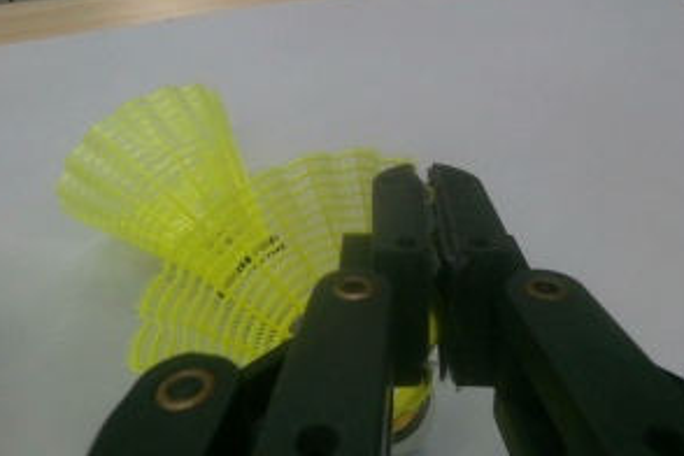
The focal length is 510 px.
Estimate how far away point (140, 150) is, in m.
0.15
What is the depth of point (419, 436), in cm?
15.0
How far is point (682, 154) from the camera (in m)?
0.26
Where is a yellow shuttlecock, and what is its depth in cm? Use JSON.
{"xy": [154, 164], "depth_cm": 15.5}
